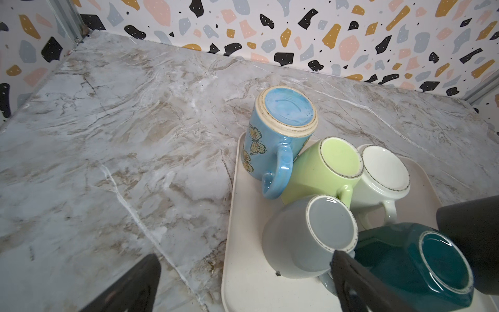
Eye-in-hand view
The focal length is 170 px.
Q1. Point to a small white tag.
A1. Small white tag not found

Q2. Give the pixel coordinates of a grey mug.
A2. <310, 237>

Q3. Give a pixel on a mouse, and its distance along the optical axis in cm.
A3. Not found

